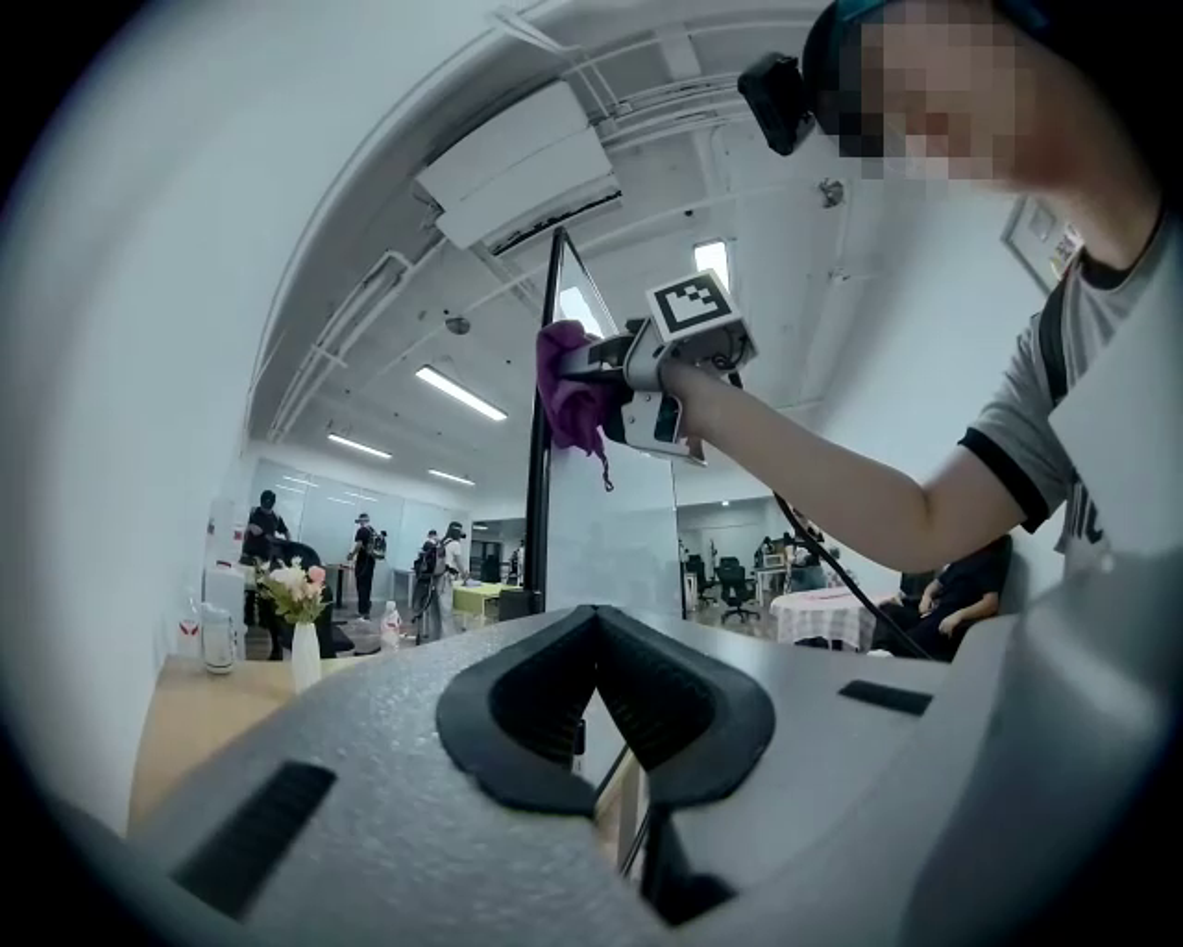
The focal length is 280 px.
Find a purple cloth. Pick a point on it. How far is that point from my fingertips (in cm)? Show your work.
Where the fingertips would meet: at (608, 599), depth ≈ 11.0 cm
Purple cloth: at (577, 409), depth ≈ 27.6 cm
Forward = object depth - fingertip depth = 27.6 - 11.0 = 16.6 cm
Right of the fingertips ≈ -2.0 cm
Down from the fingertips ≈ -11.4 cm
Distance = √(forward² + right² + down²) = √(16.6² + (-2.0)² + (-11.4)²) = 20.2 cm
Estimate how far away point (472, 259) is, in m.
1.941
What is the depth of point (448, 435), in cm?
521.9
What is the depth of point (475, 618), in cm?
299.8
